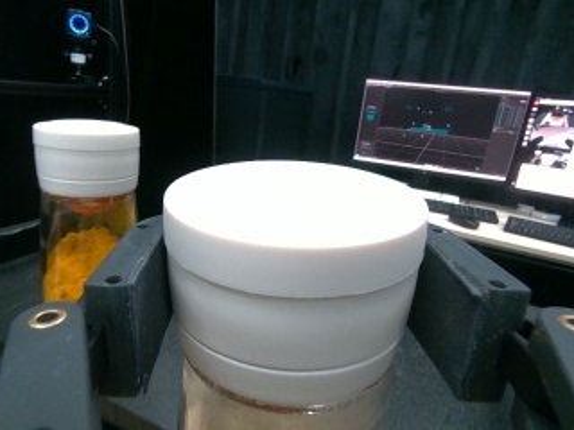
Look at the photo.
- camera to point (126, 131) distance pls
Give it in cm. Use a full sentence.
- The distance between the lens and point (126, 131) is 20.2 cm.
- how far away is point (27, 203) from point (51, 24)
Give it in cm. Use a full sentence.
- In the real scene, point (51, 24) and point (27, 203) are separated by 53.3 cm, point to point.
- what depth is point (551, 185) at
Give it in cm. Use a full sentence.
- The z-distance from the camera to point (551, 185) is 155.4 cm.
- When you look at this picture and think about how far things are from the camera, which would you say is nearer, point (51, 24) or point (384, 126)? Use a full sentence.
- From the camera's viewpoint, the closer of point (51, 24) and point (384, 126) is point (51, 24).
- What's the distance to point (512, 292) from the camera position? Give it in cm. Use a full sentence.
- Measured from the camera, point (512, 292) is 7.1 cm away.
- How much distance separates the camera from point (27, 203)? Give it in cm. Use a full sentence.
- In this image, the depth of point (27, 203) is roughly 109.4 cm.
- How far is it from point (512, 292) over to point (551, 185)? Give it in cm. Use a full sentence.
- Point (551, 185) lies at a distance from point (512, 292) of about 176.4 cm.
